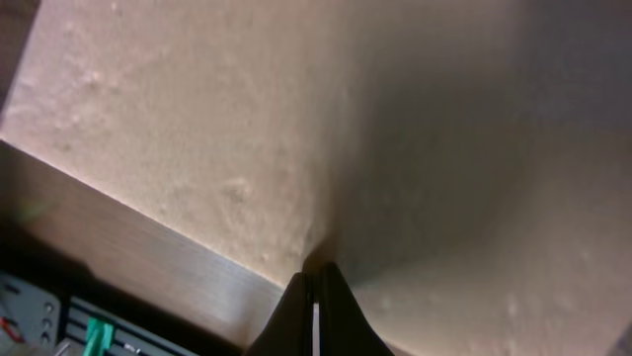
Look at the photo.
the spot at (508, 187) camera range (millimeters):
89
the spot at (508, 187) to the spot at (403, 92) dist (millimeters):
39
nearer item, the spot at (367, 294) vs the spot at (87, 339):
spot at (367, 294)
